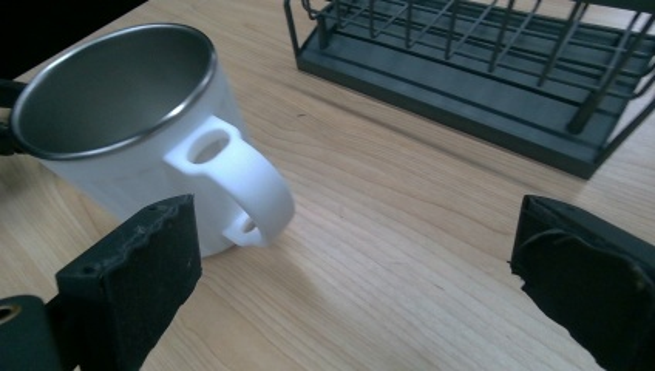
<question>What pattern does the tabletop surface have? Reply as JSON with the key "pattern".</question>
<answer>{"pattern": "wood grain"}</answer>
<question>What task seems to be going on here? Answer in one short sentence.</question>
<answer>The robot seems to be handling a mug near a rack, perhaps to put it there.</answer>
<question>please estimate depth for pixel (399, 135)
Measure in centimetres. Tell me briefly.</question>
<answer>It's roughly 23.7 centimetres from the lens.</answer>
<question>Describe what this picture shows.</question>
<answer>A white mug with a metal-lined inside is tilted beside a black wire rack on a wooden surface, with dark gripper fingers in the foreground.</answer>
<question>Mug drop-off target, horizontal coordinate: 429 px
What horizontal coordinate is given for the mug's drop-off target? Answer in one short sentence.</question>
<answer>The given horizontal coordinate is 429 px.</answer>
